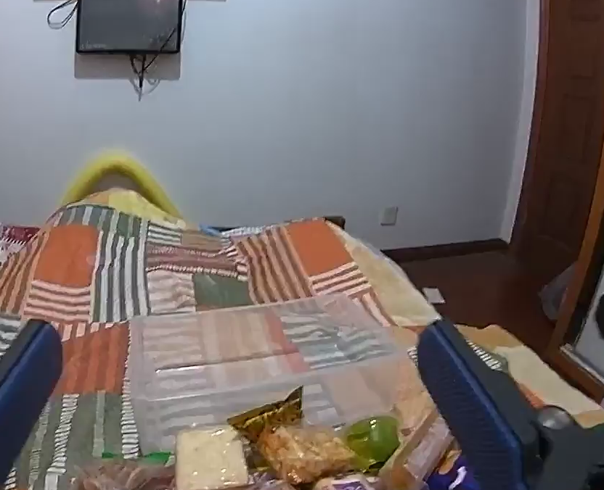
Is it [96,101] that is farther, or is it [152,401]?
[96,101]

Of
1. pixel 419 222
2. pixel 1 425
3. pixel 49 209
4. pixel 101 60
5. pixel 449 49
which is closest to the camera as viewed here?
pixel 1 425

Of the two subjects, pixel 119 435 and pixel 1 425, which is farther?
pixel 119 435

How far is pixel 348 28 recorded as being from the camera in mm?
1748

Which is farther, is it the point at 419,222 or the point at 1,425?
the point at 419,222

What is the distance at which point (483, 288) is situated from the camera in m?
2.117

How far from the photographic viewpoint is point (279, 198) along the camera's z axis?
1939 millimetres

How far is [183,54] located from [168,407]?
1.477 meters

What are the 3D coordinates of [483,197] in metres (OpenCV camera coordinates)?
(1.040, -0.247, 2.382)

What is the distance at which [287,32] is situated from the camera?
166.6 cm

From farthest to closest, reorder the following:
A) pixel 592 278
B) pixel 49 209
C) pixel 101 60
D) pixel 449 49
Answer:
pixel 449 49 → pixel 49 209 → pixel 101 60 → pixel 592 278

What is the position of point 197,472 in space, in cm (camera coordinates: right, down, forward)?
(-7.5, 17.8, 30.6)

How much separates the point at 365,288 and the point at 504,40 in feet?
6.423

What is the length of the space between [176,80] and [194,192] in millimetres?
466

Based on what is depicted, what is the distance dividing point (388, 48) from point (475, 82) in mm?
562

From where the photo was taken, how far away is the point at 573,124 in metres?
1.910

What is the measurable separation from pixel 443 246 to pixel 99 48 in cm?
196.7

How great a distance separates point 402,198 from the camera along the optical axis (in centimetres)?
217.9

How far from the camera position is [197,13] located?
4.956 feet

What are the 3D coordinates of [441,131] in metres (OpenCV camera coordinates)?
(0.711, -0.550, 2.111)

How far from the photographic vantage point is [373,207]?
7.005ft

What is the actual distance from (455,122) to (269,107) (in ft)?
3.252

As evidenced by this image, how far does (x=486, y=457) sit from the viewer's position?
85mm
